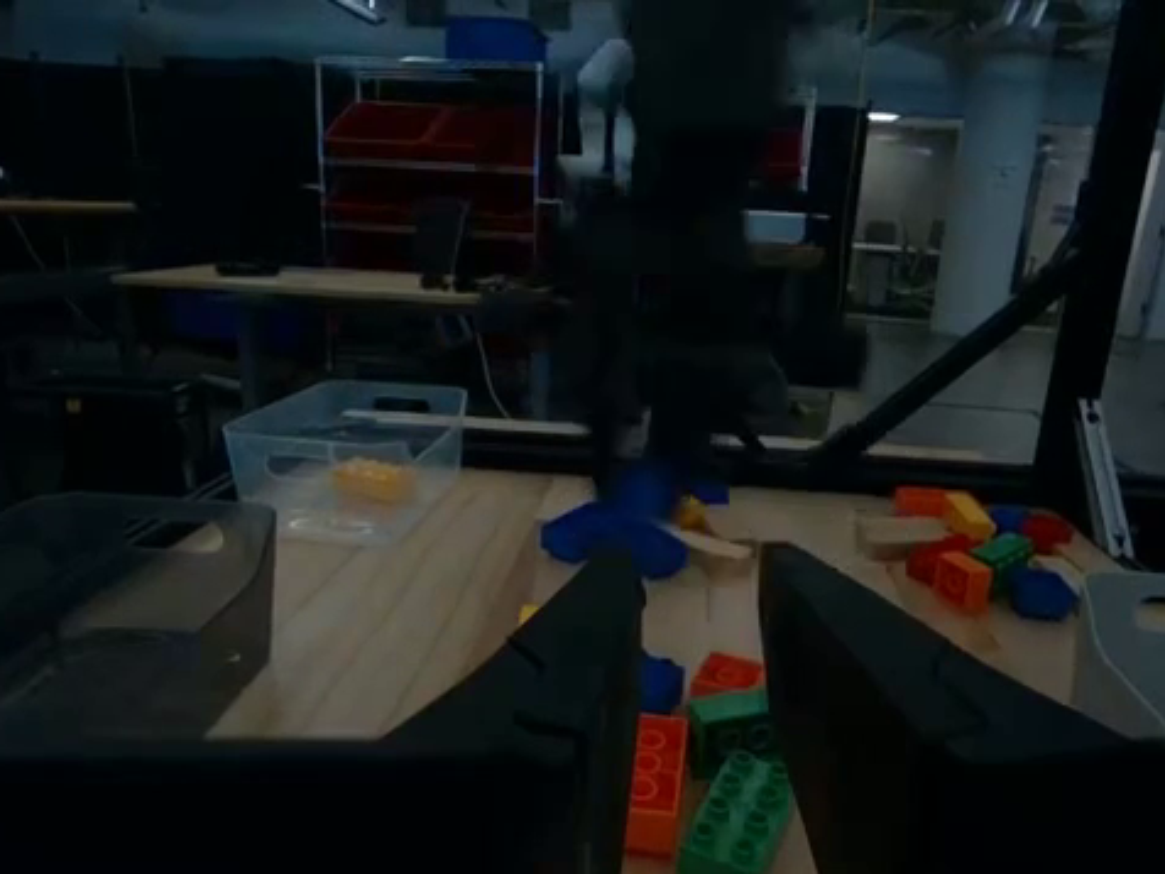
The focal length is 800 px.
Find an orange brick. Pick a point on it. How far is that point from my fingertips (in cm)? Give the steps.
Where the fingertips would meet: pixel (710, 587), depth: about 11.0 cm
Orange brick: pixel (960, 571), depth: about 55.2 cm
Ahead = object depth - fingertip depth = 55.2 - 11.0 = 44.2 cm
Right of the fingertips: about 21.6 cm
Down from the fingertips: about 6.6 cm
Distance = sqrt(ahead^2 + right^2 + down^2) = sqrt(44.2^2 + 21.6^2 + 6.6^2) = 49.6 cm
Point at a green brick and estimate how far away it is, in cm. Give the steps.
Position in the image: (742, 816)
Edges: (701, 809), (778, 839)
Apparent span = sqrt((778 - 701)^2 + (839 - 809)^2) = 83 px
Actual span: about 3.2 cm
Distance = focal length * actual span / apparent span = 800 * 3.2 / 83 = 30.8 cm
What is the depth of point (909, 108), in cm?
390.2
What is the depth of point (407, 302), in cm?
271.1
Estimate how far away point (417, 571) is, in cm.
55.9
